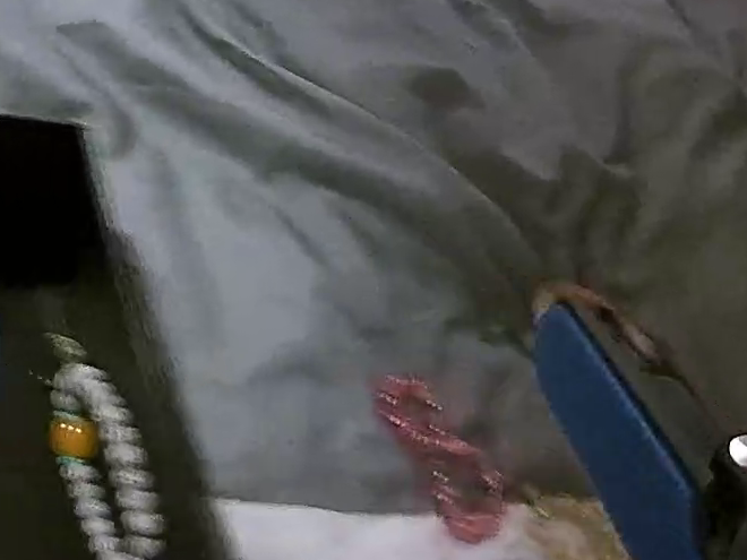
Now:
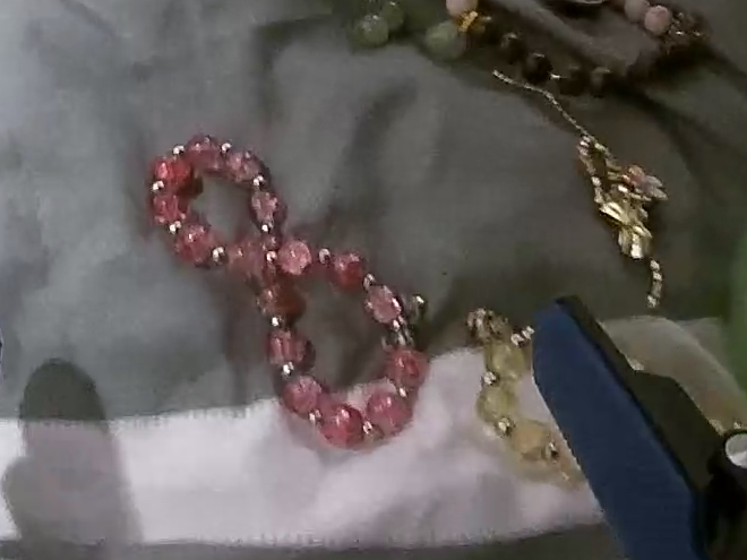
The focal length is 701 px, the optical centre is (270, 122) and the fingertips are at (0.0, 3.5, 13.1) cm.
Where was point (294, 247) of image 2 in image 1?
[450, 440]
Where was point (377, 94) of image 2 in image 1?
[496, 368]
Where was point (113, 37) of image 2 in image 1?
[363, 307]
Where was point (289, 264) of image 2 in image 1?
[447, 448]
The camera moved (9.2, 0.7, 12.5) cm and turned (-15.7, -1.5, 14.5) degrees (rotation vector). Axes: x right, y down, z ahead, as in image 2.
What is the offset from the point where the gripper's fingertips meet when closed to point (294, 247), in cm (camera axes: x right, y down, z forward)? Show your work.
Same point in image 1: (450, 440)
Lens distortion: too large to triangulate
Estimated depth ≈ 13.8 cm
Right of the camera = (x - centre x) * depth / focal length = (294 - 270) * 13.8 / 701 = 0.5 cm
Down from the camera = (y - centre y) * depth / focal length = (247 - 122) * 13.8 / 701 = 2.5 cm
Offset = (right, down, depth) - fingertips = (0.5, 2.5, 13.8) - (0.0, 3.5, 13.1) = (0.5, -1.0, 0.7) cm
Is that point where the fingertips would close? maybe
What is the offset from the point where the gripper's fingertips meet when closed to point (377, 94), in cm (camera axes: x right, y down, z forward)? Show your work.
Same point in image 1: (496, 368)
Lens distortion: too large to triangulate
Estimated depth ≈ 16.0 cm
Right of the camera = (x - centre x) * depth / focal length = (377 - 270) * 16.0 / 701 = 2.4 cm
Down from the camera = (y - centre y) * depth / focal length = (94 - 122) * 16.0 / 701 = -0.6 cm
Offset = (right, down, depth) - fingertips = (2.4, -0.6, 16.0) - (0.0, 3.5, 13.1) = (2.4, -4.1, 2.9) cm
Is that point where the fingertips would close? no
